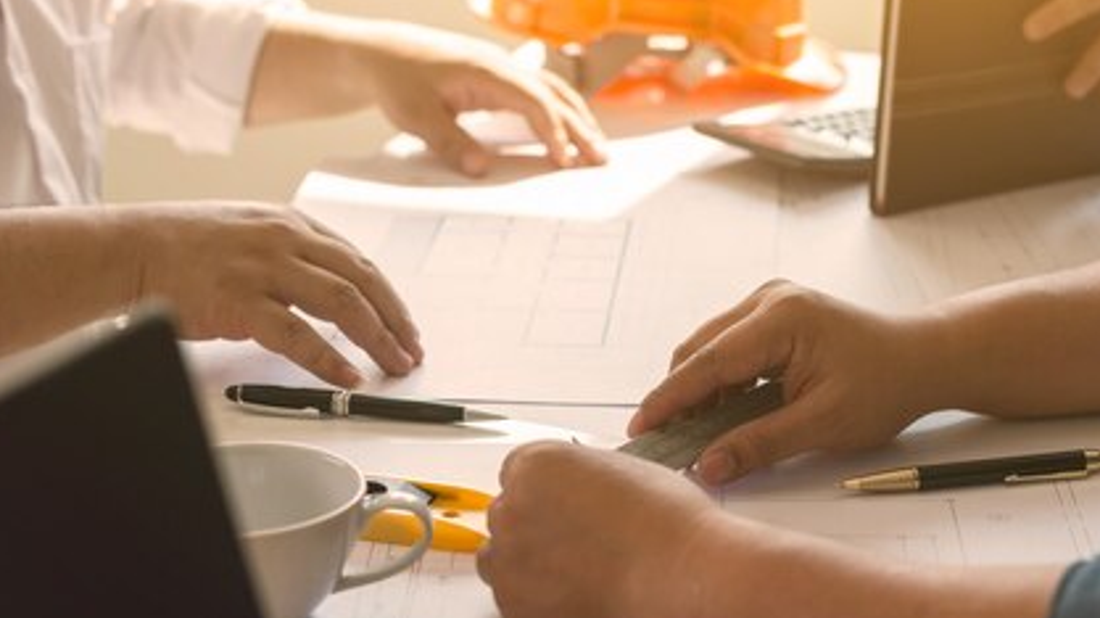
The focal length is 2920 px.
How far away from the viewer does the white coffee cup located at (304, 524) sit?
The camera is 119 cm from the white coffee cup located at (304, 524).

Does the width of the white coffee cup located at (304, 524) exceed 5 cm?
yes

Q: distance between the black pen located at (987, 471) and the white coffee cup located at (304, 524)?
34 cm or so.

